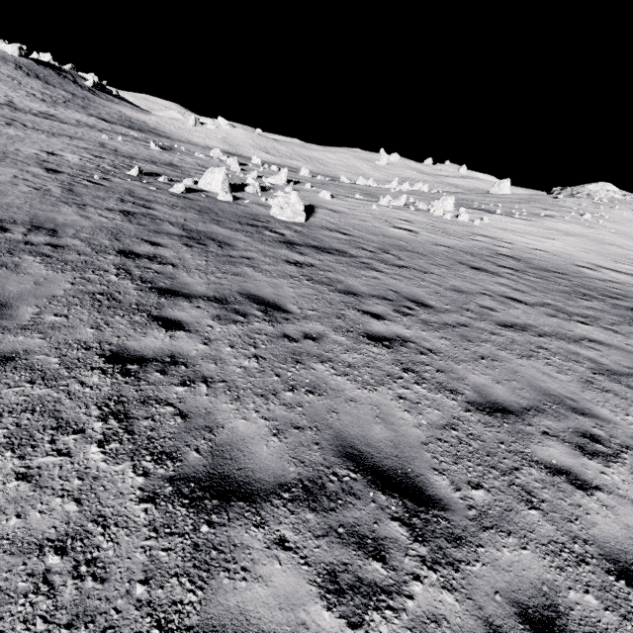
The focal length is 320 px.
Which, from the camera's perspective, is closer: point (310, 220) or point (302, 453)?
point (302, 453)

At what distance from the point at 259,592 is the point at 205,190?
18.4m

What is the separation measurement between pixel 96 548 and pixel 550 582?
3.65 m

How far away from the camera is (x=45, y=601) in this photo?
194 cm

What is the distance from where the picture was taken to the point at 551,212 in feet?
108

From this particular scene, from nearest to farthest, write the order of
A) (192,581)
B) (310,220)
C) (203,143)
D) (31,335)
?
(192,581) < (31,335) < (310,220) < (203,143)

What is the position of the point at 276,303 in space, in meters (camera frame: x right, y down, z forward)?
(-0.82, -0.27, 6.51)

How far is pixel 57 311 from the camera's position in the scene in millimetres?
4625

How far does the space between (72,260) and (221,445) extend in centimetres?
541

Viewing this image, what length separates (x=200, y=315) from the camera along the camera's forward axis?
5418 mm

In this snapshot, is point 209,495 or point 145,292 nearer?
point 209,495

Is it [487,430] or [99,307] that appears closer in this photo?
[487,430]

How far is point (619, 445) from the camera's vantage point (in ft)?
15.3

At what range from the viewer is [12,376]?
3.40 metres

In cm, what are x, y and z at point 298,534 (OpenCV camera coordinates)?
(-15, 180, 261)

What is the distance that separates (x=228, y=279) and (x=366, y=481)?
5.22 m

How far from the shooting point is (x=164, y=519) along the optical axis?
249 centimetres

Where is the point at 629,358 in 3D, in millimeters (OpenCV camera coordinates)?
(7646, 1027, 7730)

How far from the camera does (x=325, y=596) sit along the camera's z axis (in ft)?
7.47

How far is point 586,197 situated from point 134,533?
2273 inches

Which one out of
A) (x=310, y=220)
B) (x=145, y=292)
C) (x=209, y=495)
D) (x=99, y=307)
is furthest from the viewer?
(x=310, y=220)

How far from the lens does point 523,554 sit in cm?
289

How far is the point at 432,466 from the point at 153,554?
9.19ft
